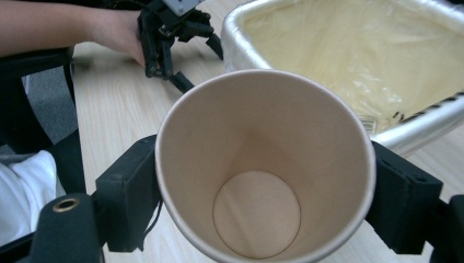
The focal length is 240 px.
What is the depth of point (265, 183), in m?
0.147
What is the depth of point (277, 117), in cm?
10.0
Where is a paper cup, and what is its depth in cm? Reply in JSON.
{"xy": [263, 164], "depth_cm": 14.6}
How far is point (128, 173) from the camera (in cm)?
6.6
